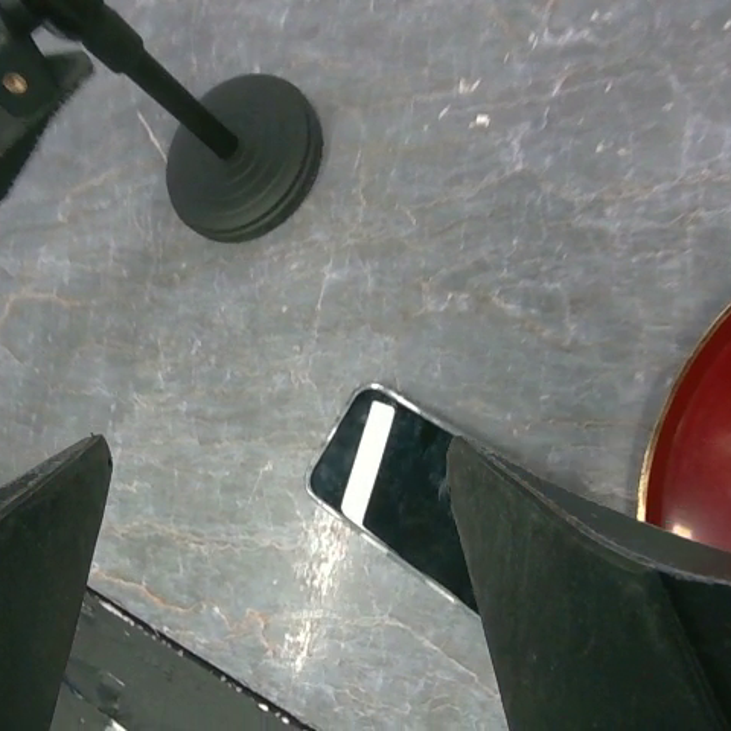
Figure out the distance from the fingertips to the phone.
The gap between the jaw tips and the phone is about 18.3 cm.

